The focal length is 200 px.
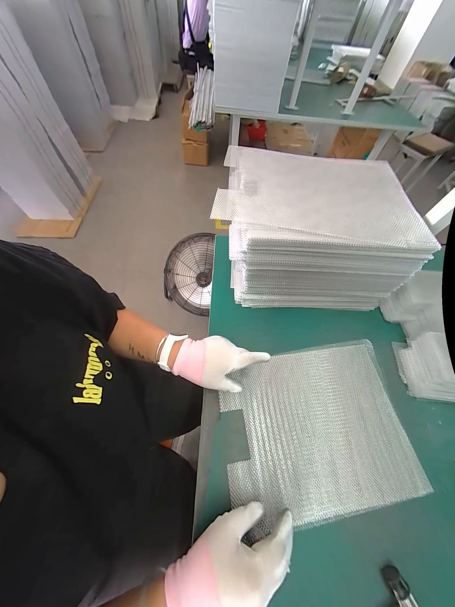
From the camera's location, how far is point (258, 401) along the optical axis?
14.69 inches

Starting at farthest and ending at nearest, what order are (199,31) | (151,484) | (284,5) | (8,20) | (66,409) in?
(199,31)
(8,20)
(284,5)
(151,484)
(66,409)

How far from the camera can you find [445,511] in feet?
1.05

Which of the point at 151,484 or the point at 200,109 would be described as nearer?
the point at 151,484

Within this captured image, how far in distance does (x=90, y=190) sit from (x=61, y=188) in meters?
0.27

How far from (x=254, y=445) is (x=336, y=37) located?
2995mm

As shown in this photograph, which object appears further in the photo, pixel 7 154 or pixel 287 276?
pixel 7 154

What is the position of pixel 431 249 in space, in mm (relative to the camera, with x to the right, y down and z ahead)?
(349, -93, 337)

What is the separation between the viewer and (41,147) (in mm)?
1314

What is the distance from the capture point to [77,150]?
157.0 centimetres

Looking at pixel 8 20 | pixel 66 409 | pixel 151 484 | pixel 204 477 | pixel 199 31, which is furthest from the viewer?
pixel 199 31

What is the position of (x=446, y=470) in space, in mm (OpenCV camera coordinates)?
(380, 290, 343)

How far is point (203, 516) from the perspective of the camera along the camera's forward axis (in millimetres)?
283

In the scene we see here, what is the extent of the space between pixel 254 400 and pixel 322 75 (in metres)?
2.21

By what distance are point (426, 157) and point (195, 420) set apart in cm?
223.0

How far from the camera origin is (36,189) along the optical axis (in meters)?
1.41

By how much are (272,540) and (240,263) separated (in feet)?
1.28

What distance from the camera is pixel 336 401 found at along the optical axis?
37.7 cm

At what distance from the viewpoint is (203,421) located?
0.36 metres

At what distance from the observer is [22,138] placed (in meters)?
1.23

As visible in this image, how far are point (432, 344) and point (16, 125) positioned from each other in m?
2.15

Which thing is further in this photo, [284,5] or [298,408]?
[284,5]

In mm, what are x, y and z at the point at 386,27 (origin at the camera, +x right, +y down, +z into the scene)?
(655, -1135, 813)
